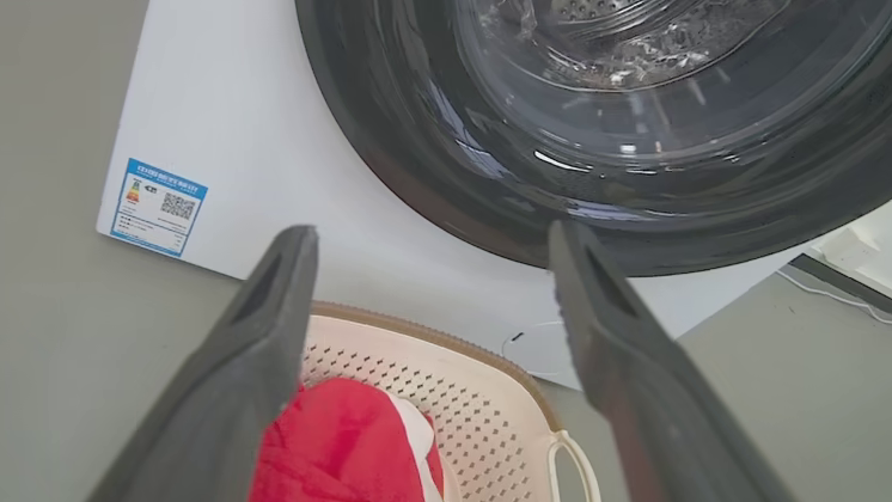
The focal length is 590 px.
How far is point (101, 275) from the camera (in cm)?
57.2
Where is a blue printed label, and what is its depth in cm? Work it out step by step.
Position in the image: (163, 197)
Opposite edges: (120, 196), (192, 224)
Size in the image = √((192 - 120)² + (224 - 196)²) = 77 px
Physical size ≈ 7.0 cm
Depth = focal length · physical size / size in the image = 590 · 7.0 / 77 = 53.6 cm
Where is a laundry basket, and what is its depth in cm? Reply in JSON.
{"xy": [503, 439], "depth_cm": 54.7}
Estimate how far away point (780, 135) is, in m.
0.46
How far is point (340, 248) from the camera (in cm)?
56.7
